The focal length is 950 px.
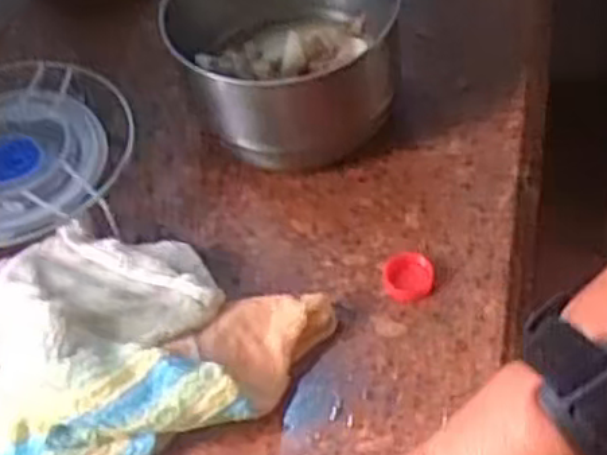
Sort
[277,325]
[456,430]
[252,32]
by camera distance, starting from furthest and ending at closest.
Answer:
[252,32] > [277,325] > [456,430]

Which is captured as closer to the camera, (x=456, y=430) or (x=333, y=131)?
(x=456, y=430)

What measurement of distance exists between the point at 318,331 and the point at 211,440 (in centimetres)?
8.2

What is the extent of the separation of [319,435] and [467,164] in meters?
0.204

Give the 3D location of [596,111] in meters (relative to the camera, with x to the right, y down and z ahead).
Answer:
(0.388, -0.154, 1.246)

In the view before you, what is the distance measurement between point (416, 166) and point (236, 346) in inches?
7.07

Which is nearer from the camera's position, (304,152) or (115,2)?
(304,152)

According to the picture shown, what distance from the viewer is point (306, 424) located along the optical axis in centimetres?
49.3

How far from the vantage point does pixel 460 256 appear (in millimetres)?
554

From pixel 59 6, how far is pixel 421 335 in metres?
0.371

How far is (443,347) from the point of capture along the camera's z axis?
0.515m

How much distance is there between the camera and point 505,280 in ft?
1.750

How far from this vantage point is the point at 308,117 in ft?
1.812

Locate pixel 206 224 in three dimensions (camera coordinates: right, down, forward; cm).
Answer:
(-5.8, -0.1, 59.2)

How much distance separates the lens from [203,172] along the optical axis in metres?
0.619

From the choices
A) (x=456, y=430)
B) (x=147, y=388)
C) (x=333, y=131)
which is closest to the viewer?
(x=456, y=430)

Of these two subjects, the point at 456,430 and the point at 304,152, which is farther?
the point at 304,152

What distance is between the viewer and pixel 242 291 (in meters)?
0.559

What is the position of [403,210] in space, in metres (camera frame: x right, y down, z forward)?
(0.061, -0.010, 0.582)

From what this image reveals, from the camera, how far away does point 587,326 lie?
12.43 inches

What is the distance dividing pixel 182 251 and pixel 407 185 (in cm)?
14.8

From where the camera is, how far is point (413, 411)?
1.616ft

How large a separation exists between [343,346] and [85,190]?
17.5 cm
